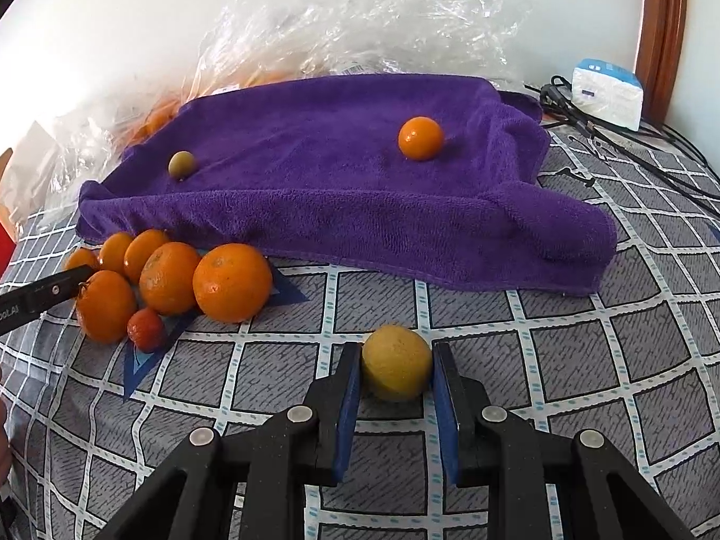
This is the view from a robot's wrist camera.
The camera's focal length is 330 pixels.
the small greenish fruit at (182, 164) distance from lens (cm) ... 22.4
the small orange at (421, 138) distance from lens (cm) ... 20.1
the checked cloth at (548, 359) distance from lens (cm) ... 12.1
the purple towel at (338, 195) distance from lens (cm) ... 14.2
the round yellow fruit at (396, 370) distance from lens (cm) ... 10.2
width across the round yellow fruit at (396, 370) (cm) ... 2.4
